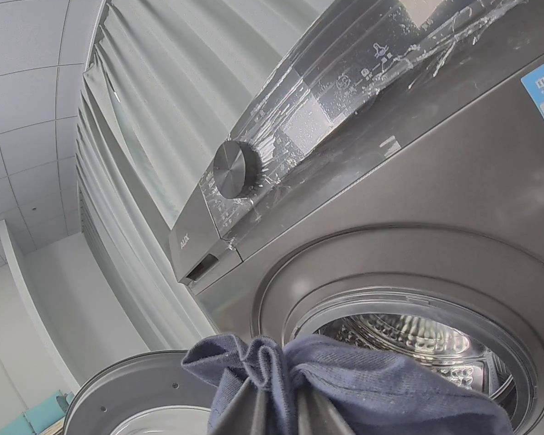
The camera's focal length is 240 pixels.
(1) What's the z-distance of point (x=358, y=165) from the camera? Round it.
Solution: 17 centimeters
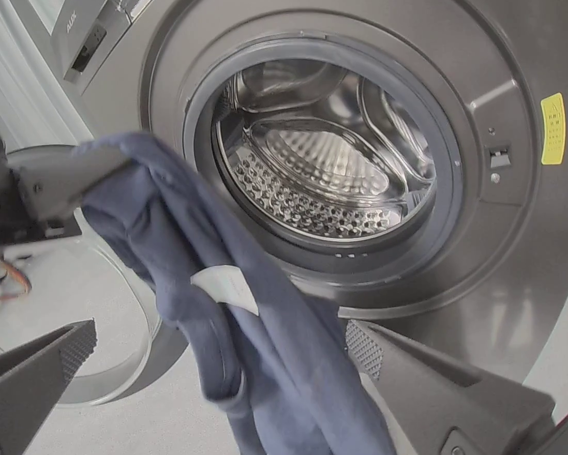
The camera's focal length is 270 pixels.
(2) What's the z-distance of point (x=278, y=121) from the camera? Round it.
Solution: 57 centimeters
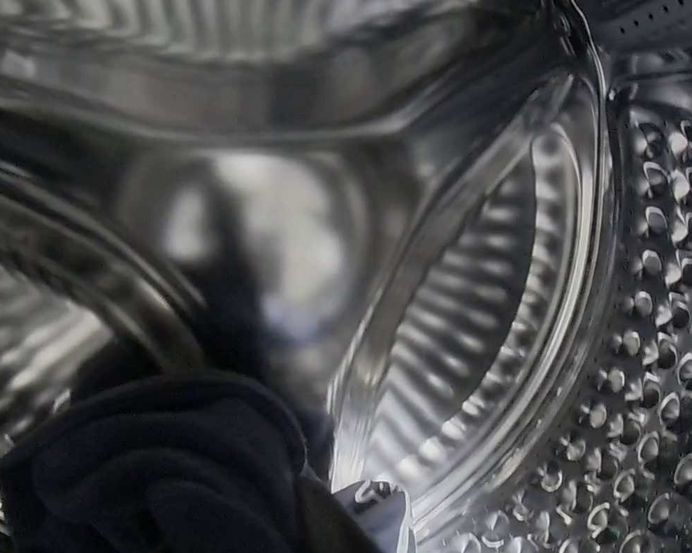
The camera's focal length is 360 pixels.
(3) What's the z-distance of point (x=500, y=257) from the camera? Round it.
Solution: 24 centimeters
